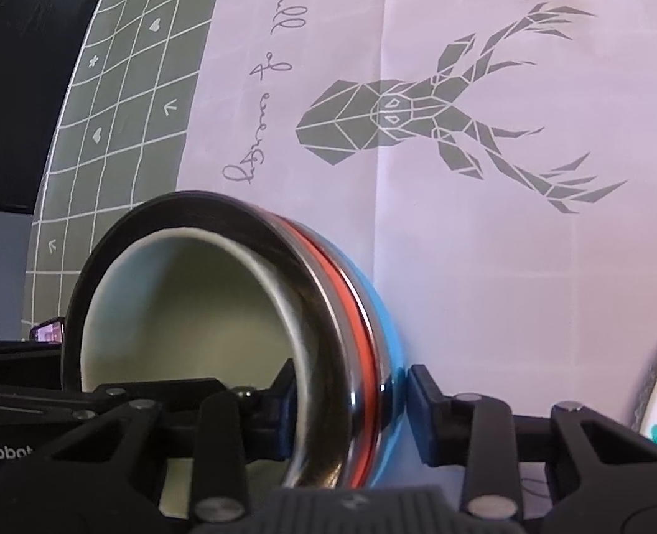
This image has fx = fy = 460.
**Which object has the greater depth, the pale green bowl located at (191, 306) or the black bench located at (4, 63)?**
The black bench.

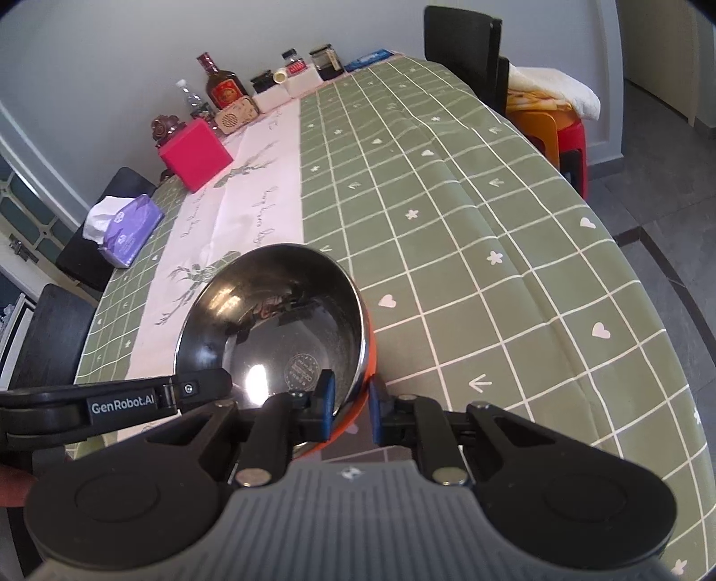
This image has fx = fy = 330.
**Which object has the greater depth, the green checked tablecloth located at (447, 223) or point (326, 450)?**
The green checked tablecloth located at (447, 223).

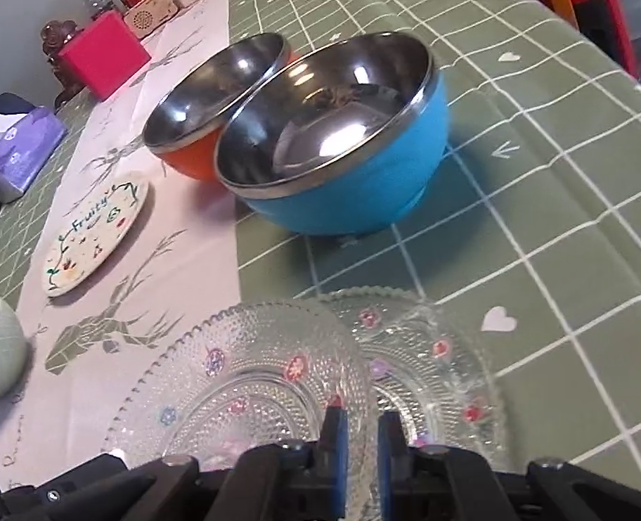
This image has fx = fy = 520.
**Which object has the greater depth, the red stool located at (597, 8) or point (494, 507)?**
The red stool located at (597, 8).

